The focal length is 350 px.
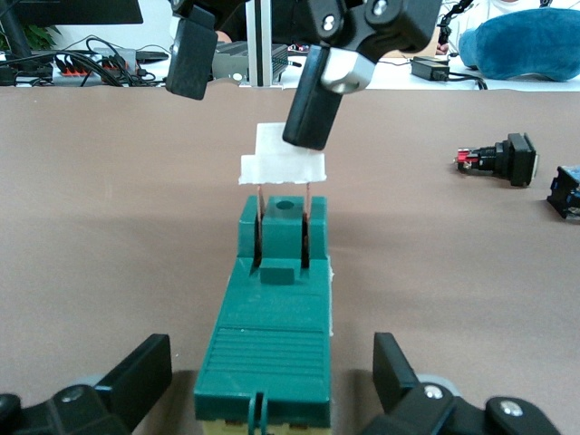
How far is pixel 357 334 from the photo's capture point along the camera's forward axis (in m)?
0.168

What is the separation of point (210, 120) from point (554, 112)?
511mm

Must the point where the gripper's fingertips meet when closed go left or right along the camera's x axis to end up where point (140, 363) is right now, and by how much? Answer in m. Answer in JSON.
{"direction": "left", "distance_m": 0.045}

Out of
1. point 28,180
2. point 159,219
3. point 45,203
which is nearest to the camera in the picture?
point 159,219

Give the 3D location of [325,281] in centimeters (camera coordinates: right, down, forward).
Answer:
(1.4, 2.5, 14.9)

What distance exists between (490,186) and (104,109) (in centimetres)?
52.9

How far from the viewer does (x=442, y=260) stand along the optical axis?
0.217 m

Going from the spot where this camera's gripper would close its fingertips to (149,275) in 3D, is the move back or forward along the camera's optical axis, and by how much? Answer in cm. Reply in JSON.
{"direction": "forward", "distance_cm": 4.0}

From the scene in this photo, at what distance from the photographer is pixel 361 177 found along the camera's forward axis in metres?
0.322

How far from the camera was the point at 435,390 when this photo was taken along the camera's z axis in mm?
103

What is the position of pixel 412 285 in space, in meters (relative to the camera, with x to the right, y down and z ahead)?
(0.068, 0.036, 0.197)

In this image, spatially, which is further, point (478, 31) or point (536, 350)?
point (478, 31)

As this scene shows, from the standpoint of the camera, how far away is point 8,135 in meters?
0.421

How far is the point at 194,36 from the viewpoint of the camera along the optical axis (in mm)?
198

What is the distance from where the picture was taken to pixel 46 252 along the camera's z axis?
0.729 feet

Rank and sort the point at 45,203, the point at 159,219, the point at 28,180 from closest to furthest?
the point at 159,219 → the point at 45,203 → the point at 28,180

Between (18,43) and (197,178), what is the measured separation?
2.863ft

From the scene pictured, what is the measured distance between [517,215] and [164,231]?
0.261 meters

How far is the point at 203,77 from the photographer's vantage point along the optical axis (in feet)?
0.681

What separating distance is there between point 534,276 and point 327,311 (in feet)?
0.480

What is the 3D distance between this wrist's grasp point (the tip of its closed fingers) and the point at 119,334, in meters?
0.073

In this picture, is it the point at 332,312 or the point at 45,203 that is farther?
the point at 45,203

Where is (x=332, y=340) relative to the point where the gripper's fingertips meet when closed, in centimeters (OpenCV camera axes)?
(2.9, -0.6, 0.1)

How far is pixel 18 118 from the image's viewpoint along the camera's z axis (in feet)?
1.584

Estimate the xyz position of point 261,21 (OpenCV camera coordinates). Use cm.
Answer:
(-5.6, -35.8, 62.4)

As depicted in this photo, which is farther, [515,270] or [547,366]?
[515,270]

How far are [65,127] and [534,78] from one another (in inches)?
37.91
